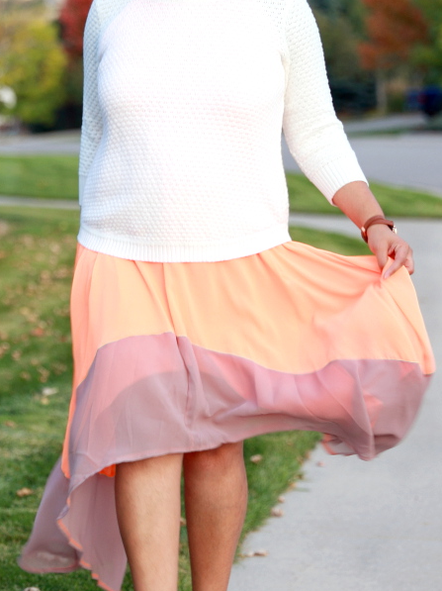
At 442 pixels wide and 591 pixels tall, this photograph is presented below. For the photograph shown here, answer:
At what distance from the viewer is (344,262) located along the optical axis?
2602 millimetres

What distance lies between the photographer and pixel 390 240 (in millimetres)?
2552

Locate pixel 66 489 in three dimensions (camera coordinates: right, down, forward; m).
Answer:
(-0.38, 0.48, 2.65)

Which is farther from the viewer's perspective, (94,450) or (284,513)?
(284,513)

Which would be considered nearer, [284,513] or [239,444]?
[239,444]

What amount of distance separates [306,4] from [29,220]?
10105mm

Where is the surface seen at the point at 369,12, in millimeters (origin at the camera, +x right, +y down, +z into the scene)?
(6306, -12031, 46700)

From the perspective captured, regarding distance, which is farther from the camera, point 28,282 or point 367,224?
point 28,282

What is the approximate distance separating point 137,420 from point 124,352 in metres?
0.15

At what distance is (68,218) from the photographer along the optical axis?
494 inches

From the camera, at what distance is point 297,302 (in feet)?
8.31

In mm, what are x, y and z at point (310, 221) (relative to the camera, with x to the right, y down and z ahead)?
(1048, -863, 12710)

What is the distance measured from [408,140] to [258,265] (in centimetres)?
2854

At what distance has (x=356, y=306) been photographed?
2.51m

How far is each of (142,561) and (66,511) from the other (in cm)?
21

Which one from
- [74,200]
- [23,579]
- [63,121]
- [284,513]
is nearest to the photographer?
[23,579]

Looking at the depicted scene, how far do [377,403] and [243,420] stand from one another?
31 centimetres

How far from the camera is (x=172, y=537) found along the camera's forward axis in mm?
2398

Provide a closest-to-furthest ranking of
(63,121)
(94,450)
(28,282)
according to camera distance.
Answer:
1. (94,450)
2. (28,282)
3. (63,121)

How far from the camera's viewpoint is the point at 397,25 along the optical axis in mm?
40431

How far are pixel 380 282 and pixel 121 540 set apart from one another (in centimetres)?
90

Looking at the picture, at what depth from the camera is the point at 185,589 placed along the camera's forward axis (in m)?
3.17

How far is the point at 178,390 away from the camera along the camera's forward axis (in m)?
2.38
